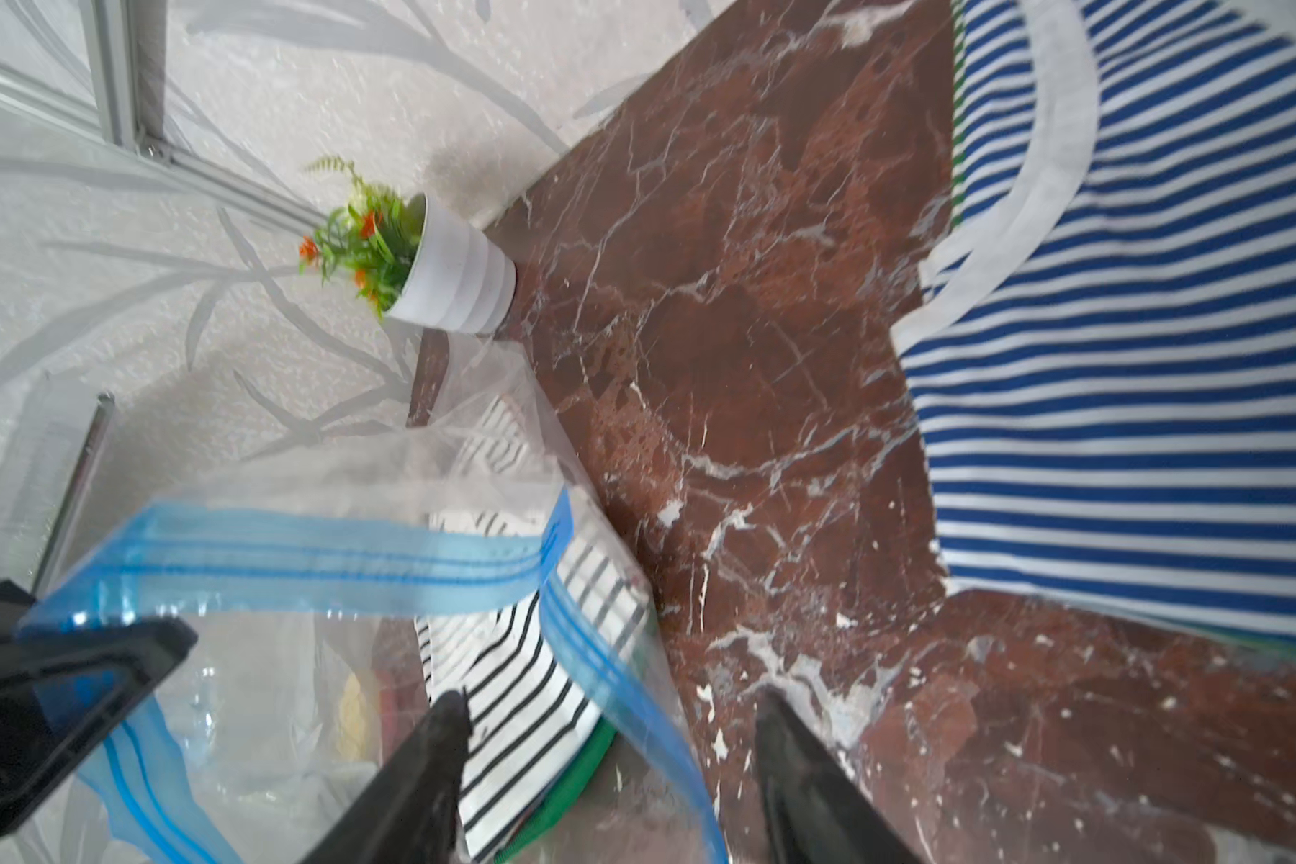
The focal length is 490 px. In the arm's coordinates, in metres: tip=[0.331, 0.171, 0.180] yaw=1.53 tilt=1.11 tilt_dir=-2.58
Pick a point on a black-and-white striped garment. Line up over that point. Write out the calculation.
Black-and-white striped garment: pixel (520, 667)
Spot straight below the gripper: (915, 674)
Offset right in the image ≈ -0.239 m
Offset up in the image ≈ -0.007 m
Image right, in the arm's axes = (cos(yaw), sin(yaw)) = (cos(1.53), sin(1.53)) = (0.041, 0.999)
Image up, in the arm's axes = (-sin(yaw), cos(yaw)) = (-0.999, 0.041)
Move = offset right × image right + offset up × image up = -0.239 × (0.041, 0.999) + (-0.007) × (-0.999, 0.041) = (-0.003, -0.239) m
Target = tip + move = (0.331, 0.171) + (-0.003, -0.239) = (0.328, -0.068) m
Length of the move = √((-0.003)² + (-0.239)²) = 0.239 m
Lined up before the move (within 0.02 m)? 0.239 ≥ 0.02, so no
